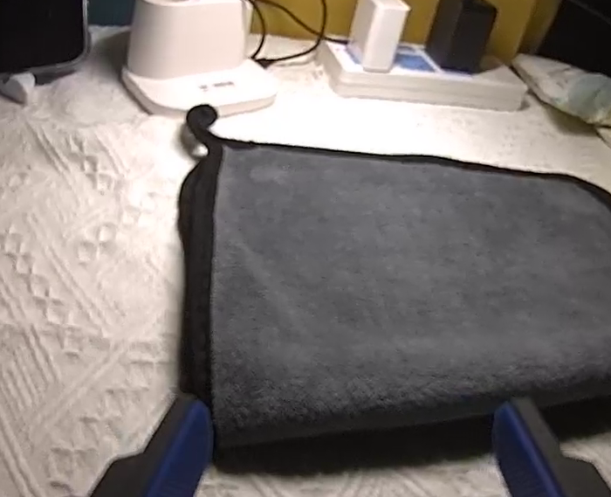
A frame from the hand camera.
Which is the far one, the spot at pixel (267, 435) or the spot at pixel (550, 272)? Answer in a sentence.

Checking the spot at pixel (267, 435) against the spot at pixel (550, 272), the farther from the camera turns out to be the spot at pixel (550, 272).

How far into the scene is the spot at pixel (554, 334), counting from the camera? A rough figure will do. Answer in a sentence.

The photo places the spot at pixel (554, 334) at a depth of 9 inches.

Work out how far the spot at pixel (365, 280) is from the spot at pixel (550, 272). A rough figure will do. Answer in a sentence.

A straight line from the spot at pixel (365, 280) to the spot at pixel (550, 272) would be 5 inches long.

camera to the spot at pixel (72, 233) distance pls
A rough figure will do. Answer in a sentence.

The range from the camera to the spot at pixel (72, 233) is 10 inches.

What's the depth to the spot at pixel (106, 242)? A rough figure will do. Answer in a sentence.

From where the picture was taken, the spot at pixel (106, 242) is about 10 inches away.

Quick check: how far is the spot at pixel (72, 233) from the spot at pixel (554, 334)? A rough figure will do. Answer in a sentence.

In the real scene, the spot at pixel (72, 233) and the spot at pixel (554, 334) are separated by 10 inches, point to point.

